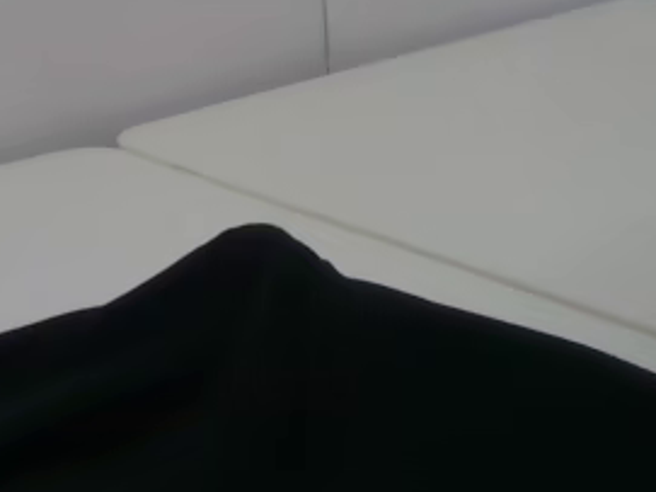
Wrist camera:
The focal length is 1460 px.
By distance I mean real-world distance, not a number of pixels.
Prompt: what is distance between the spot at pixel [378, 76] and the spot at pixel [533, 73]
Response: Around 0.097m.

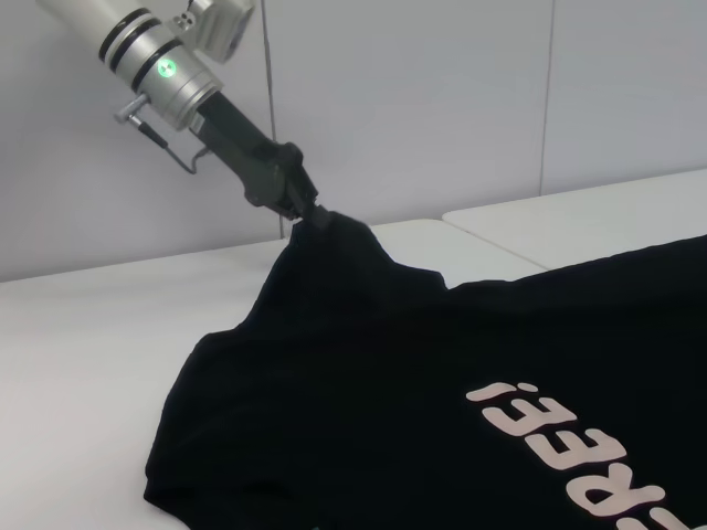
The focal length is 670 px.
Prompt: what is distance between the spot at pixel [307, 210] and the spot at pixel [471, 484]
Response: Around 0.315m.

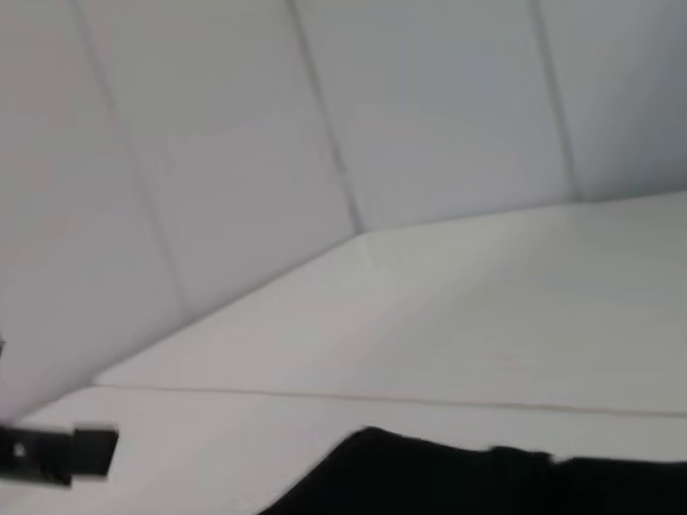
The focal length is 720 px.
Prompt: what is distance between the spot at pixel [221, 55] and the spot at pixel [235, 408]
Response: Around 0.617m.

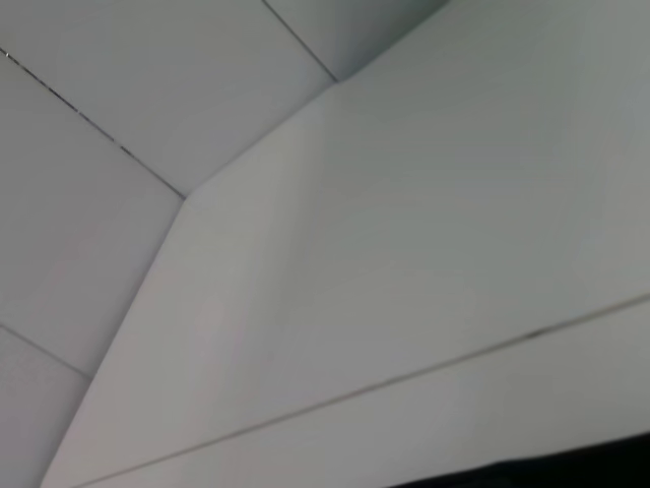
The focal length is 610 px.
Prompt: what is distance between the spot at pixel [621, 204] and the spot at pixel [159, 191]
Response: Around 0.926m.

